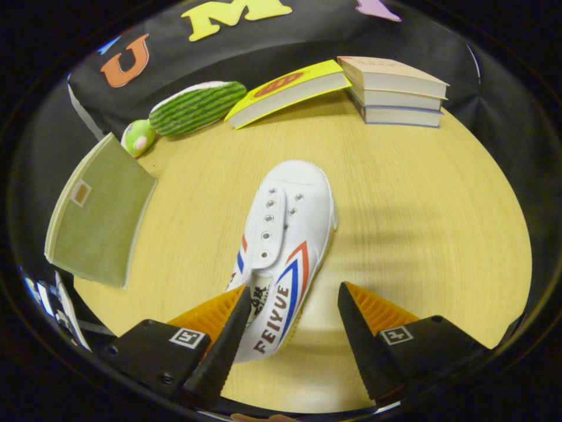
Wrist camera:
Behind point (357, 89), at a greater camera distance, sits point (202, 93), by 2.9 inches.
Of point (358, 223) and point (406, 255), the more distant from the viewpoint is point (358, 223).
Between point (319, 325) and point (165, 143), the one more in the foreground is point (319, 325).
